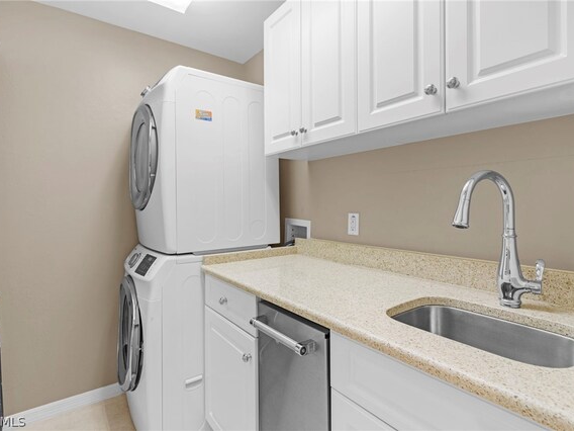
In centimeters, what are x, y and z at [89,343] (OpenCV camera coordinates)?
(-132, 85, 203)

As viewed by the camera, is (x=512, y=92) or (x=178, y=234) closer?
(x=512, y=92)

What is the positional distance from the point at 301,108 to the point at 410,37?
59 cm

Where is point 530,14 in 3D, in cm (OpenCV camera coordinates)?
(62, -51, 82)

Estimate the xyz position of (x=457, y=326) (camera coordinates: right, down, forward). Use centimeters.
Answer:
(59, 39, 111)

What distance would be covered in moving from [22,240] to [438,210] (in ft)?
7.54

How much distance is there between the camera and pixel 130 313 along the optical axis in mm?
1674

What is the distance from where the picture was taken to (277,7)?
1974 millimetres

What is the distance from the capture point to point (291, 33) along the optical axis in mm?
1581

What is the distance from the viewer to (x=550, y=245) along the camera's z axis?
1.08 meters

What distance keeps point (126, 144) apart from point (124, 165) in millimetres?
150

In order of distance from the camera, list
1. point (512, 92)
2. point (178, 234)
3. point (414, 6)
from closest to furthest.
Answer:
1. point (512, 92)
2. point (414, 6)
3. point (178, 234)

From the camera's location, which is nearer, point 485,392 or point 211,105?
point 485,392

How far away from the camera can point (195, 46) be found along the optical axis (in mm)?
2374

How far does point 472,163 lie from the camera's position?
1.27 metres

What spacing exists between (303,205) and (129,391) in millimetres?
1506

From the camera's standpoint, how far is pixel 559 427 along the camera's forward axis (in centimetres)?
52

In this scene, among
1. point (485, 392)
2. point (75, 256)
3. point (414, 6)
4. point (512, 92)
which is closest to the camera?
point (485, 392)

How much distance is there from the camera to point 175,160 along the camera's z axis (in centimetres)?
162

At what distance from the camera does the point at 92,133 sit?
2.04 metres

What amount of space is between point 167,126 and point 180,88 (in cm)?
22

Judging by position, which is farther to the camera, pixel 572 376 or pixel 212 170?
pixel 212 170

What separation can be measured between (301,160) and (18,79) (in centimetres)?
178
